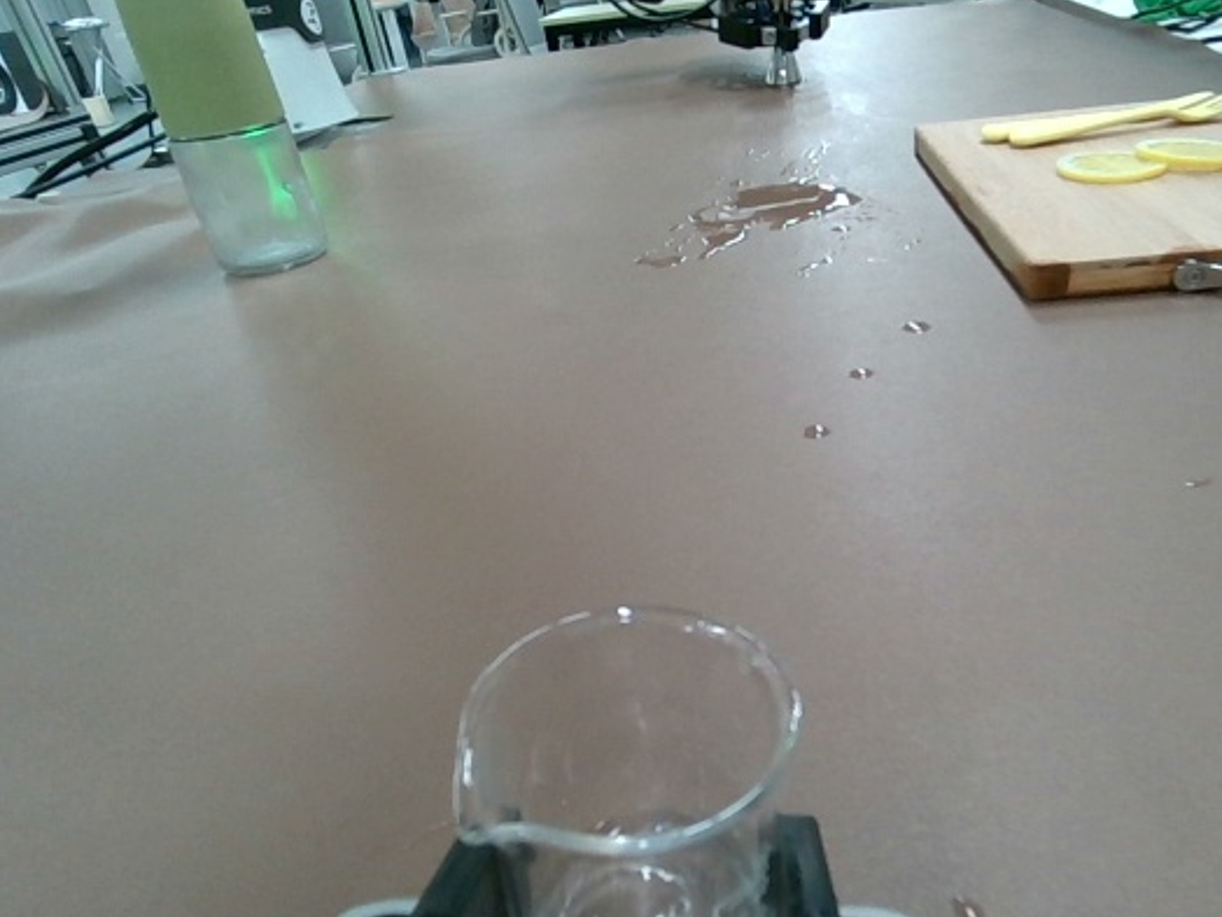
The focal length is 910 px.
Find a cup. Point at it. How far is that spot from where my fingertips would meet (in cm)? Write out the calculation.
Where the fingertips would meet: at (648, 864), depth ≈ 16.4 cm
Cup: at (626, 740), depth ≈ 17.8 cm
Forward = object depth - fingertip depth = 17.8 - 16.4 = 1.4 cm
Right of the fingertips ≈ -0.5 cm
Down from the fingertips ≈ -1.9 cm
Straight-line distance = √(forward² + right² + down²) = √(1.4² + (-0.5)² + (-1.9)²) = 2.4 cm
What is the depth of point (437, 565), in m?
0.273
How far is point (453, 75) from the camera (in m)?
1.447
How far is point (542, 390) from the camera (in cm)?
37.6
